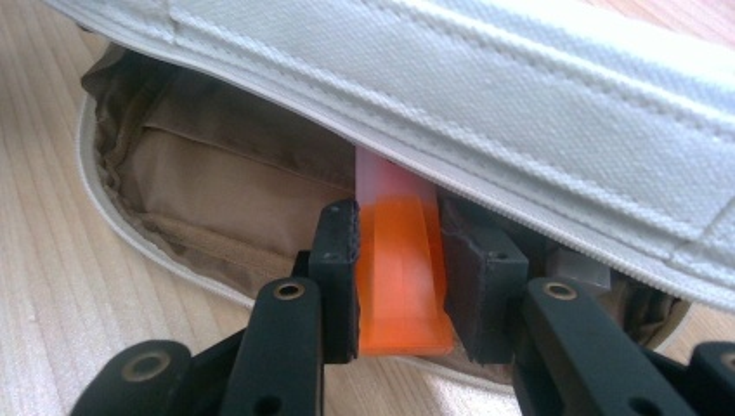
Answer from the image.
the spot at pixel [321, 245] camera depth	0.075 metres
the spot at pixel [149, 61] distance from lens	0.164 metres
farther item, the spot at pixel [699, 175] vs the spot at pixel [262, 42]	the spot at pixel [262, 42]
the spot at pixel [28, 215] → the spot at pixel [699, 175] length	0.206 metres
